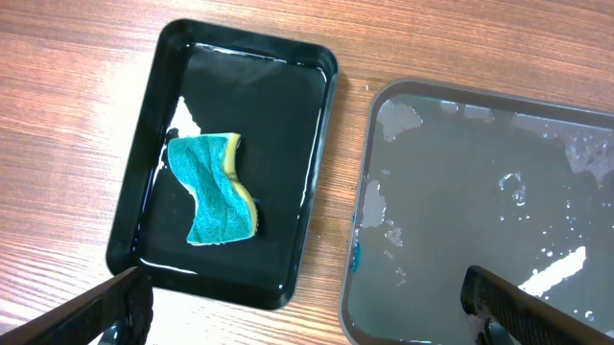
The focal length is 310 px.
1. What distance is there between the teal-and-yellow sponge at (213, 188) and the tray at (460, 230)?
271 mm.
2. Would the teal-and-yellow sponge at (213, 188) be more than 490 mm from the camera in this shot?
No.
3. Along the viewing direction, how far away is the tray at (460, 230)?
344 mm.
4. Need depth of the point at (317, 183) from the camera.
324 mm.
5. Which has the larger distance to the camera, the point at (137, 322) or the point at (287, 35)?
The point at (287, 35).
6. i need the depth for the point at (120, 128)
345 mm.
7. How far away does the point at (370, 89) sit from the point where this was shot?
357 mm.
